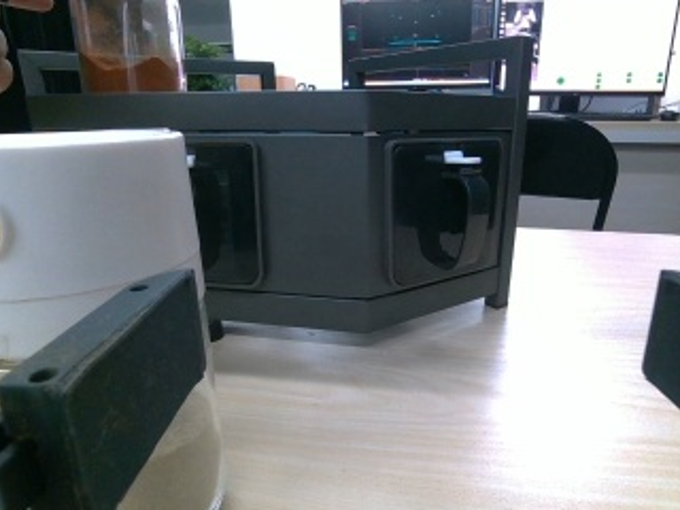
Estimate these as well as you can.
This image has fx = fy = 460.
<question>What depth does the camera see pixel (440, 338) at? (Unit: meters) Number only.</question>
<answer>0.237</answer>
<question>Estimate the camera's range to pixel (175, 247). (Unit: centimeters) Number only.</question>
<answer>9.6</answer>
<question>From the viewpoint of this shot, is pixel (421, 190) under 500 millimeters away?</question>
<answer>yes</answer>
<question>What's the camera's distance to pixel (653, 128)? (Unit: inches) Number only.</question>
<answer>54.7</answer>
